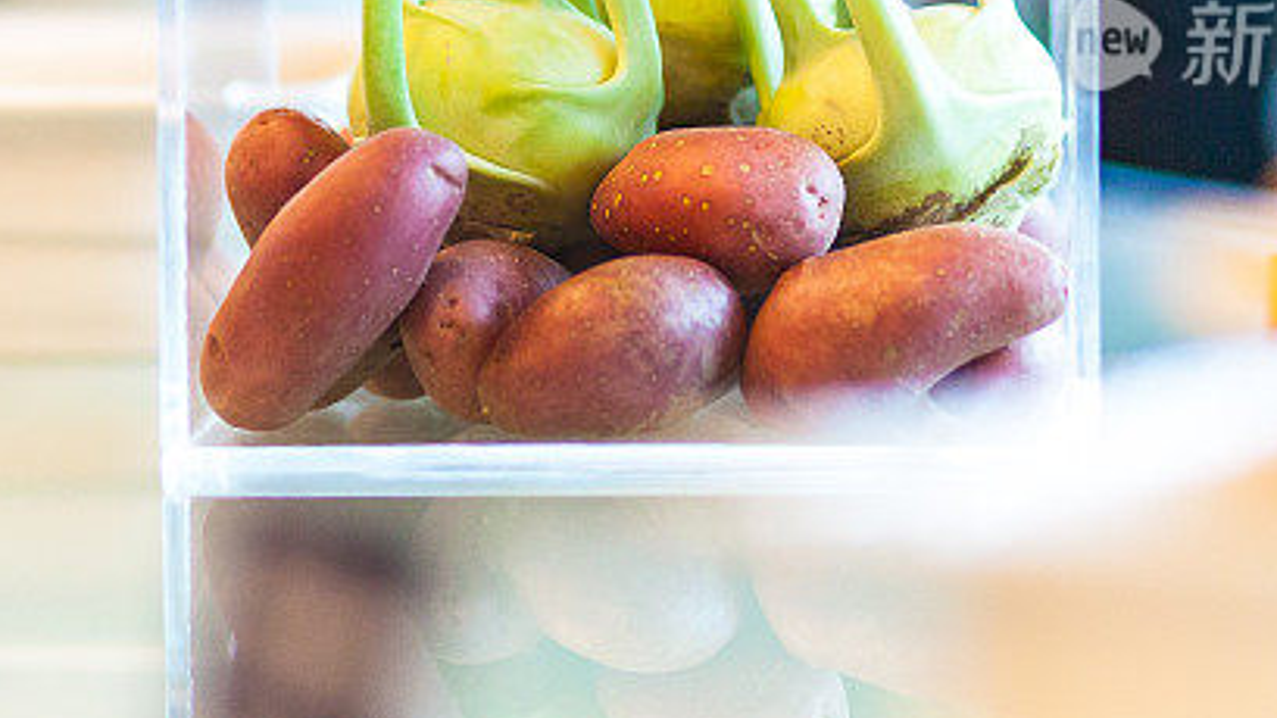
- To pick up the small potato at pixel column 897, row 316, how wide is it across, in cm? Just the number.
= 4.3
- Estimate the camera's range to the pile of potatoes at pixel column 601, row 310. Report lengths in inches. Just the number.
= 43.3
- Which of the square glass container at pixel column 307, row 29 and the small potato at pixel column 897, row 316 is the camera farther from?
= square glass container
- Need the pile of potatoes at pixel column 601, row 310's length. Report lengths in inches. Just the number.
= 8.8
